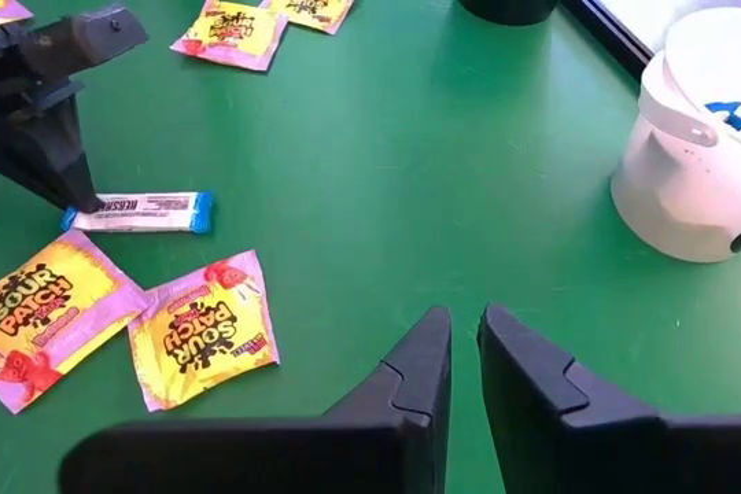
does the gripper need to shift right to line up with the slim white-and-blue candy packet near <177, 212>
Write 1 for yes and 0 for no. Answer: 0
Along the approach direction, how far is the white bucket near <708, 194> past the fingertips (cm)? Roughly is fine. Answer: About 16 cm.
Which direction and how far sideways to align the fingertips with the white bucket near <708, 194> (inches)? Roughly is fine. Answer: Right by 6 in.
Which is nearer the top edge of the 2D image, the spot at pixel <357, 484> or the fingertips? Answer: The fingertips.
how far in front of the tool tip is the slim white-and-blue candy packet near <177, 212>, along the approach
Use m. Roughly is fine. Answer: About 0.19 m.
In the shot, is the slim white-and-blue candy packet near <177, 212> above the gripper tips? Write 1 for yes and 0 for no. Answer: 1.
